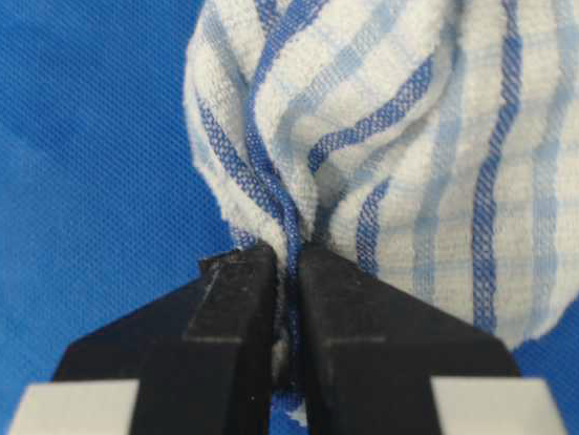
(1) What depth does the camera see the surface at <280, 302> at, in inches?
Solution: about 5.4in
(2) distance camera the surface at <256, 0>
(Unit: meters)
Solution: about 0.130m
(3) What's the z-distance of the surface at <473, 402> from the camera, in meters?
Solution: about 0.075m
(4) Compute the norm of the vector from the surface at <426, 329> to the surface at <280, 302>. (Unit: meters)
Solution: about 0.052m
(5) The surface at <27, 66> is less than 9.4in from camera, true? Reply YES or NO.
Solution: YES
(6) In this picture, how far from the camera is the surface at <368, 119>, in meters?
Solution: about 0.127m
